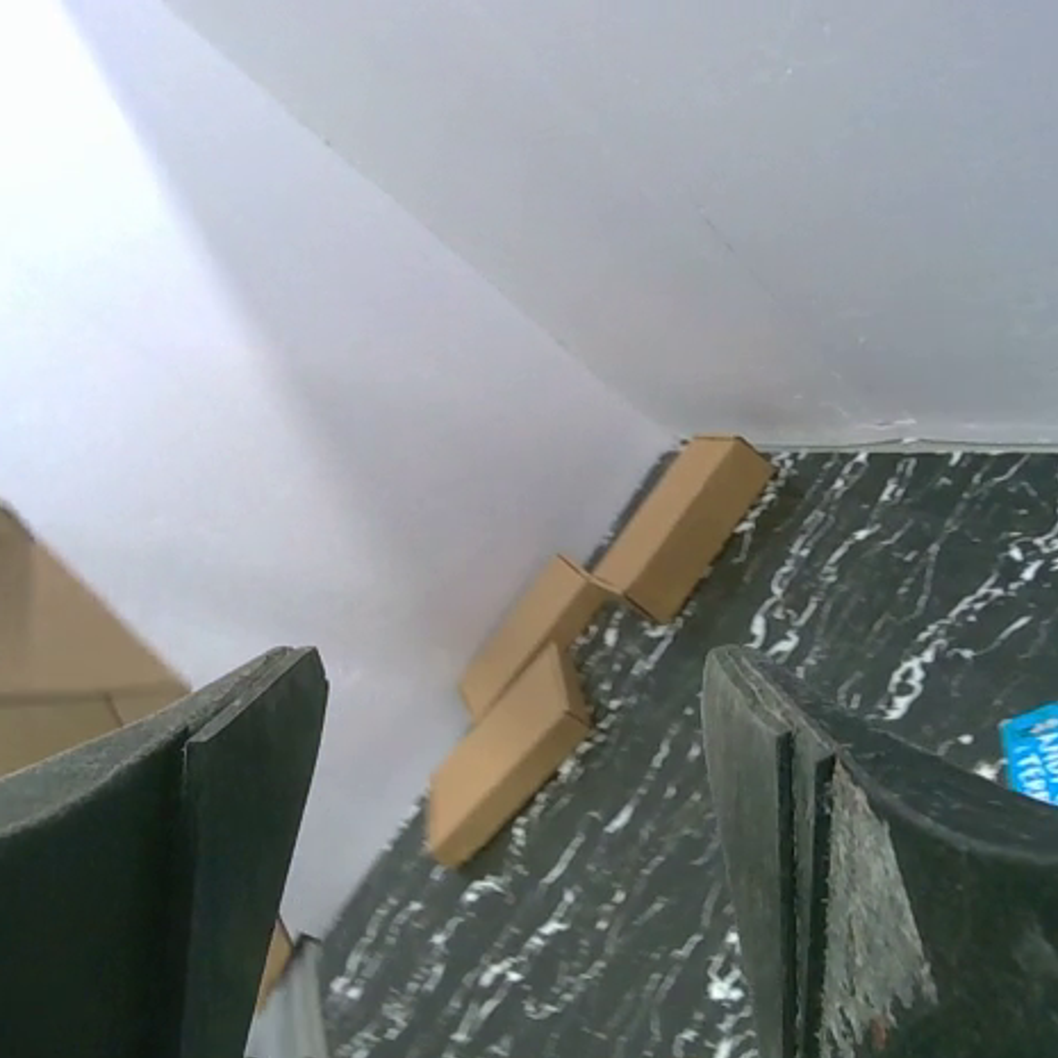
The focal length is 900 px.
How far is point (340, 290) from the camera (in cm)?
97.3
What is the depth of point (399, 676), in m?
1.047
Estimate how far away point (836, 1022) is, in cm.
9.0
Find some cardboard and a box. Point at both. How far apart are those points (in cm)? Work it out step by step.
Cardboard: at (560, 601), depth: about 96.6 cm
Box: at (665, 547), depth: about 81.1 cm
Offset across the image: about 11.0 cm
Depth offset = 96.6 - 81.1 = 15.5 cm
Total distance = sqrt(offset across the image^2 + depth offset^2) = sqrt(11.0^2 + 15.5^2) = 19.0 cm
